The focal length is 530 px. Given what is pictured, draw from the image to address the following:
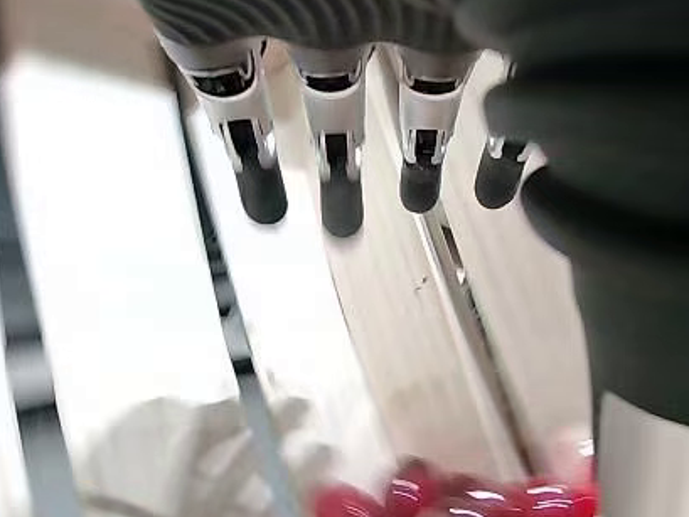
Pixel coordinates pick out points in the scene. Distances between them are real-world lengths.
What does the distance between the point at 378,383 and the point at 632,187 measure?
0.662ft

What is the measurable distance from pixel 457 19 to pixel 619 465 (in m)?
0.057

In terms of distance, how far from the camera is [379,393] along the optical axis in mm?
239

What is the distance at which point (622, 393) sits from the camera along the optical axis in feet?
0.191

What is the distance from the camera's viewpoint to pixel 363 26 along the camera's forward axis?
0.079 m

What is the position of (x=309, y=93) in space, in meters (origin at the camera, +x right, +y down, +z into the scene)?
(-0.009, -0.042, 0.142)

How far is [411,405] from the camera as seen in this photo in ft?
0.770

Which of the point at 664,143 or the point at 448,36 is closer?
the point at 664,143

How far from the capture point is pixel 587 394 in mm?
205

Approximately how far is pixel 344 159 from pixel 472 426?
133 millimetres

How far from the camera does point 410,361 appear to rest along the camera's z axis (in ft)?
0.781

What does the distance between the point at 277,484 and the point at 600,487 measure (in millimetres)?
142

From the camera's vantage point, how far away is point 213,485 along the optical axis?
171mm

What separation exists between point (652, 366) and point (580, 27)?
34 millimetres

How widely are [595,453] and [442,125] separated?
10.6 cm

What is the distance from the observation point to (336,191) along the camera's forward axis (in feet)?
0.539

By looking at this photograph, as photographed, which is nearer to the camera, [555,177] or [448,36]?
[555,177]

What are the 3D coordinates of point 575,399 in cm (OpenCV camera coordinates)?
(9.5, 5.8, 20.6)

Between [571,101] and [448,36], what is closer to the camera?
[571,101]

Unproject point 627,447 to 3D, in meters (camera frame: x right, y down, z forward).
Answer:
(0.035, 0.023, 0.061)

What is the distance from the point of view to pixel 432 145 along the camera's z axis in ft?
0.523
